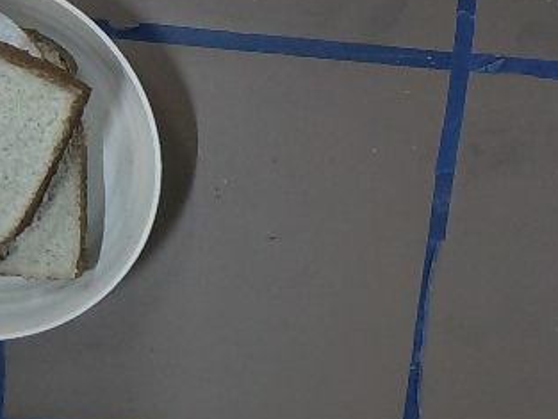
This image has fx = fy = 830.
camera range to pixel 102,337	494 mm
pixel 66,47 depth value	445 mm
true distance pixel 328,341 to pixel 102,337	131 mm
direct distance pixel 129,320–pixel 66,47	158 mm
